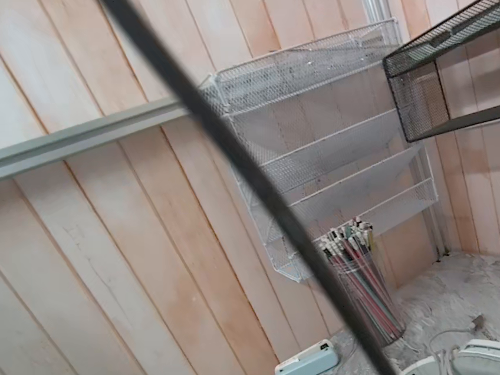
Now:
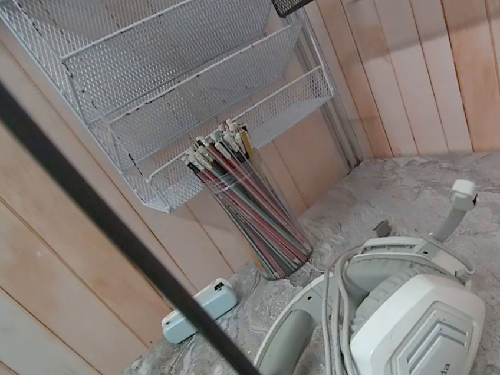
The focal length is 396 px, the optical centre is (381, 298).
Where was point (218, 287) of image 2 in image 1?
[323, 347]
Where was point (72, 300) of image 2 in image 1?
[208, 338]
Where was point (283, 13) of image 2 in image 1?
[410, 140]
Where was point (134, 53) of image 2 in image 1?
[298, 163]
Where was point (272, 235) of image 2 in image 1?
[377, 312]
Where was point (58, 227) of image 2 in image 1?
[211, 280]
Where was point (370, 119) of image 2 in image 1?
[463, 219]
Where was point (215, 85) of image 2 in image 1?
[349, 188]
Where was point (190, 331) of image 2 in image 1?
out of view
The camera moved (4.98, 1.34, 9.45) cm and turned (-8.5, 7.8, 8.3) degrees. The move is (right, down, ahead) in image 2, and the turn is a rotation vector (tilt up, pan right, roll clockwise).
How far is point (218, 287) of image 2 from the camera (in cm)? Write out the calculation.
In image 1: (323, 347)
Lens distortion: small
Corrected for the turn = (323, 347) rotated by (8.5, -7.8, -8.3) degrees = (271, 301)
Disparity in x = 271 − 218 = 53 px
Pixels from centre = 271 − 381 = -110 px
Depth = (focal length × move right − pixels from centre × move ahead) ÷ disparity = (396 × 4.98 − (-110) × 9.45) ÷ 53 = (1972.08 − (-1039.5)) ÷ 53 = 3011.58 ÷ 53 = 56.8 cm
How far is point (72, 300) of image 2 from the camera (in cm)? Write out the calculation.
In image 1: (208, 338)
Lens distortion: small
Corrected for the turn = (208, 338) rotated by (8.5, -7.8, -8.3) degrees = (145, 310)
Disparity in x = 145 − 72 = 73 px
Pixels from centre = 145 − 381 = -236 px
Depth = (focal length × move right − pixels from centre × move ahead) ÷ disparity = (396 × 4.98 − (-236) × 9.45) ÷ 73 = (1972.08 − (-2230.2)) ÷ 73 = 4202.28 ÷ 73 = 57.6 cm
